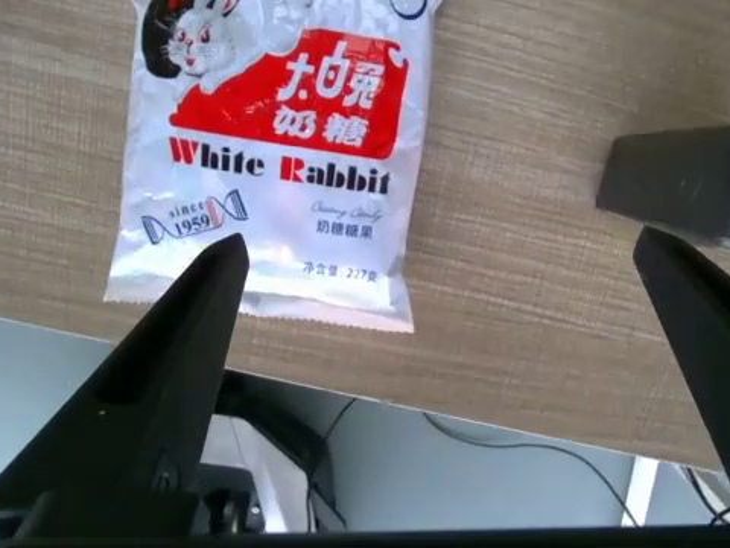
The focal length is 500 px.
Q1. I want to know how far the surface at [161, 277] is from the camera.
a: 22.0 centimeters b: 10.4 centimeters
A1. a: 22.0 centimeters

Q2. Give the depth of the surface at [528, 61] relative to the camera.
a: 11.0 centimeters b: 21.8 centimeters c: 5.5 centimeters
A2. b: 21.8 centimeters

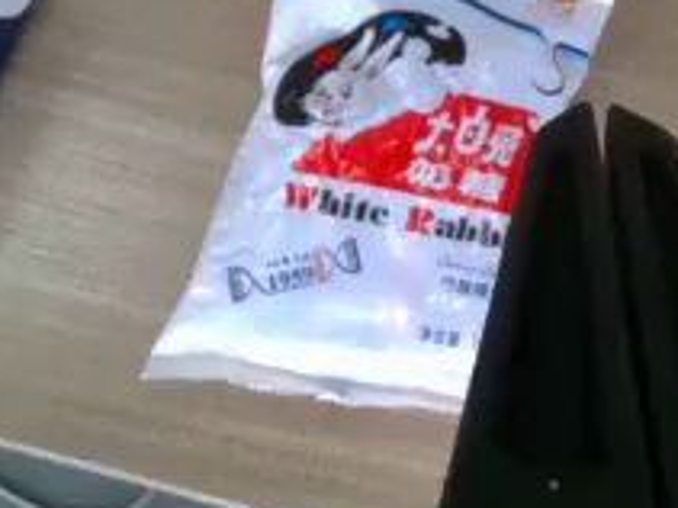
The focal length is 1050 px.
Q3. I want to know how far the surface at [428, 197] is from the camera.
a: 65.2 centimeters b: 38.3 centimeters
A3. b: 38.3 centimeters

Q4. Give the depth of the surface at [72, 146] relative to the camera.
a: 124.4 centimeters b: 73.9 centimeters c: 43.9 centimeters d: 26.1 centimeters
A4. c: 43.9 centimeters

